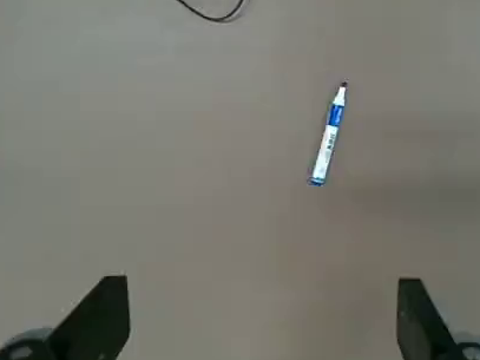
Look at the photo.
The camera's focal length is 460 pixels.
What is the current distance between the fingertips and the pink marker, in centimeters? I don't see any pink marker in this image.
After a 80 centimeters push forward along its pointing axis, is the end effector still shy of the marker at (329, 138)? no
